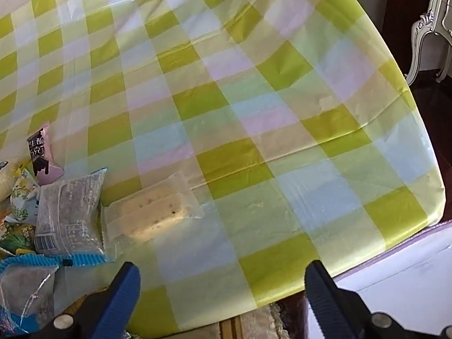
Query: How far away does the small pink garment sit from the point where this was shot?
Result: Not found
